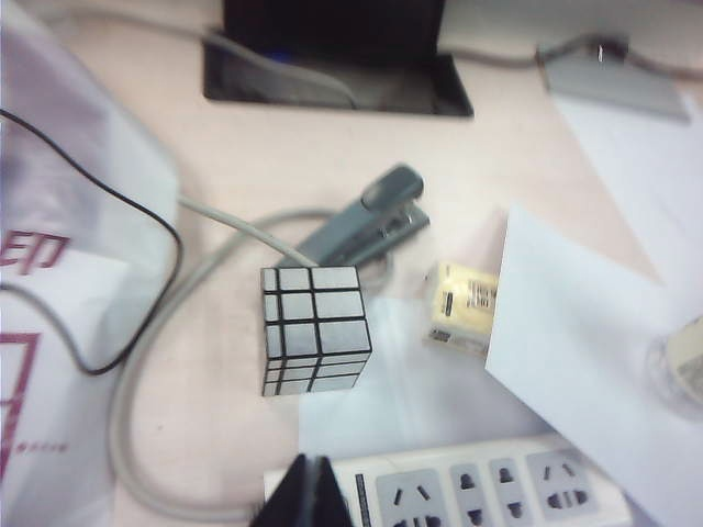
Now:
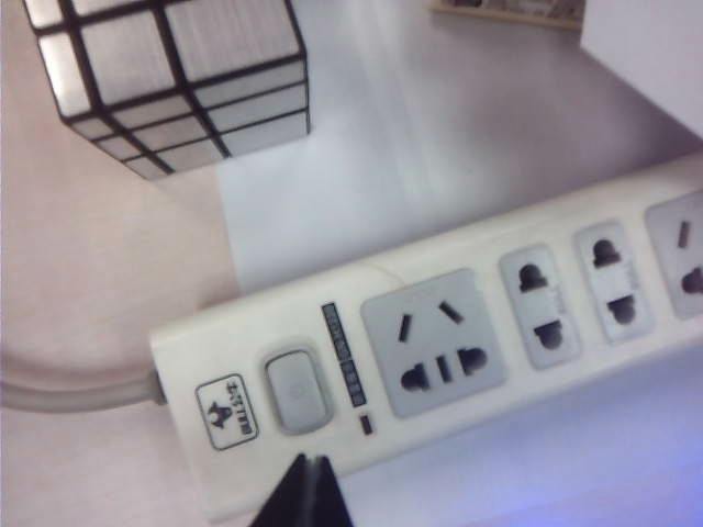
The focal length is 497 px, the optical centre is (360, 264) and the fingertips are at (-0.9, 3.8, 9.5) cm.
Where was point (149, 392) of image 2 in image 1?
[245, 515]
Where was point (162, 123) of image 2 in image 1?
[300, 367]
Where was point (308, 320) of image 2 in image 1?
[347, 481]
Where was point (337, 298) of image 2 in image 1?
[364, 472]
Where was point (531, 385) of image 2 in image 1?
out of view
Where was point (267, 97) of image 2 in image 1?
[347, 365]
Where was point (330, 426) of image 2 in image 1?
out of view
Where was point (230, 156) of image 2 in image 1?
[309, 391]
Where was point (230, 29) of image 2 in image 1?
[343, 335]
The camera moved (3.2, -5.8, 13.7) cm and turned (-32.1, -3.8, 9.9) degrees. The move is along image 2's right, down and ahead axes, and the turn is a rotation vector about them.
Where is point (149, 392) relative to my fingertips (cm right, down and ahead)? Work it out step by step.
In image 1: (245, 515)
Lens distortion: small
With the camera's turn undone = (245, 515) rotated by (32.1, 3.8, -9.9) degrees = (307, 229)
Shift in y = 229 - 392 = -163 px
Pixels from centre = 229 - 264 = -35 px
Depth = (focal length * move down - pixels from centre * move ahead) / shift = (497 * (-5.8) - (-35) * 13.7) / (-163) = (-2882.6 - (-479.5)) / (-163) = -2403.1 / (-163) = 14.7 cm
Right of the camera = (x - centre x) * depth / focal length = (149 - 360) * 14.7 / 497 = -6.2 cm
Down from the camera = (y - centre y) * depth / focal length = (392 - 264) * 14.7 / 497 = 3.8 cm
From the fingertips = (right, down, depth) - fingertips = (-6.2, 3.8, 14.7) - (-0.9, 3.8, 9.5) = (-5.3, 0.0, 5.2) cm
If I closed now, would that point be between the fingertips? no
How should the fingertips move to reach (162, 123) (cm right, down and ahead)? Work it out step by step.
In image 1: (300, 367)
Lens distortion: small
With the camera's turn undone = (300, 367) rotated by (32.1, 3.8, -9.9) degrees = (326, 87)
Shift in x = 326 - 162 = 164 px
Pixels from centre = 326 - 360 = -34 px
Depth = (focal length * move right - pixels from centre * move ahead) / shift = (497 * 3.2 - (-34) * 13.7) / 164 = (1590.4 - (-465.8)) / 164 = 2056.2 / 164 = 12.5 cm
Right of the camera = (x - centre x) * depth / focal length = (162 - 360) * 12.5 / 497 = -5.0 cm
Down from the camera = (y - centre y) * depth / focal length = (123 - 264) * 12.5 / 497 = -3.5 cm
From the fingertips = (right, down, depth) - fingertips = (-5.0, -3.5, 12.5) - (-0.9, 3.8, 9.5) = (-4.1, -7.3, 3.0) cm
If I closed now, would that point be between the fingertips? no
